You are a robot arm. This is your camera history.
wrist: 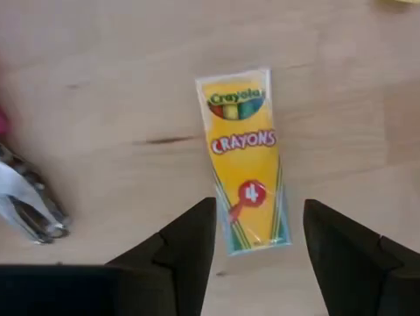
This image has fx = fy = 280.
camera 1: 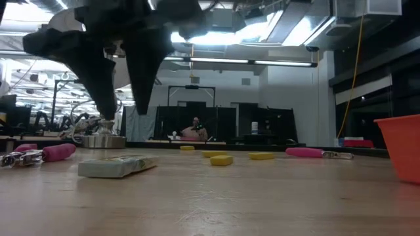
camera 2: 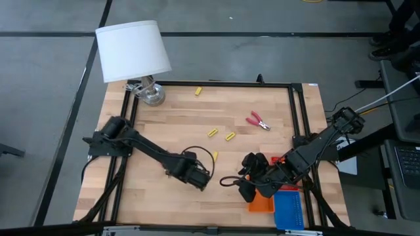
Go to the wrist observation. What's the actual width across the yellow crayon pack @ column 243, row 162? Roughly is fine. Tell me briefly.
3 centimetres wide.
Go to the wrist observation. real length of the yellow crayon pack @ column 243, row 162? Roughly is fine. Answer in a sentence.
My estimate is 9 centimetres.
